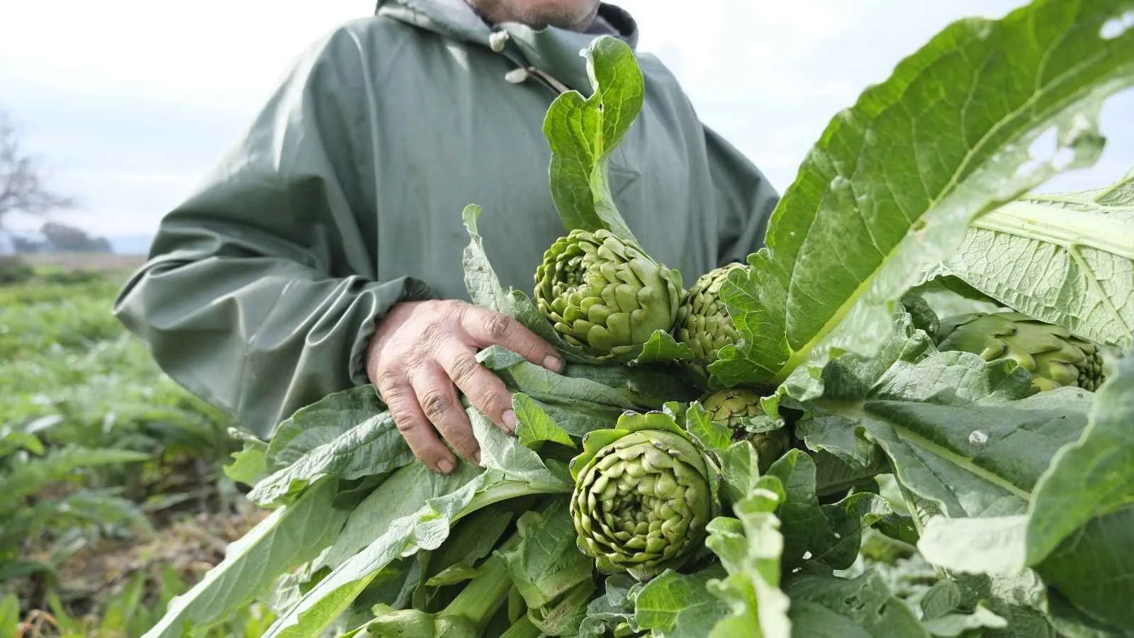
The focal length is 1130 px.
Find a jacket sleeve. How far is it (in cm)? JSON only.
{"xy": [273, 256], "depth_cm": 102.1}
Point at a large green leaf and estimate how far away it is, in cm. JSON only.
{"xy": [593, 137], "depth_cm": 82.0}
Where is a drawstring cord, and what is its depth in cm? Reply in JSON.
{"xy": [523, 71], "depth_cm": 103.2}
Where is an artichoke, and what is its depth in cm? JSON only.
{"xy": [642, 495], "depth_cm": 65.5}
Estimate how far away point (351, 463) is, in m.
0.805
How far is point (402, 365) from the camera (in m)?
0.837
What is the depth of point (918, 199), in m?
0.566
